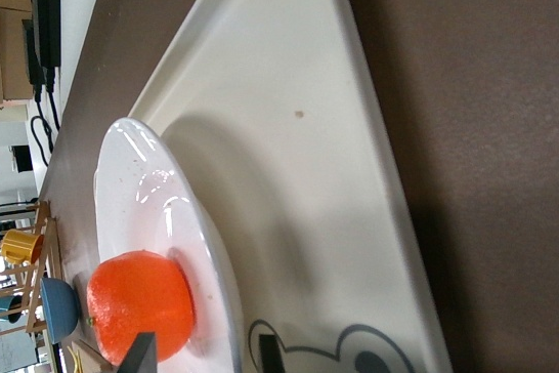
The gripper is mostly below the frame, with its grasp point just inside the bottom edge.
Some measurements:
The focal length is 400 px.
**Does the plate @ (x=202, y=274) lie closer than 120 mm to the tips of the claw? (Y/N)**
Y

